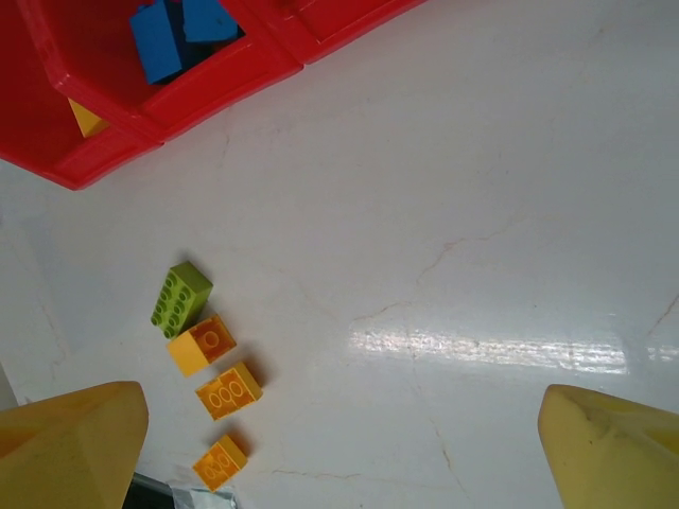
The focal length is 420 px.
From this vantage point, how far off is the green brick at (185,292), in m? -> 0.318 m
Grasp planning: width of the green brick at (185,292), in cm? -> 3.5 cm
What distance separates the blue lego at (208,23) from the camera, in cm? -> 22.3 cm
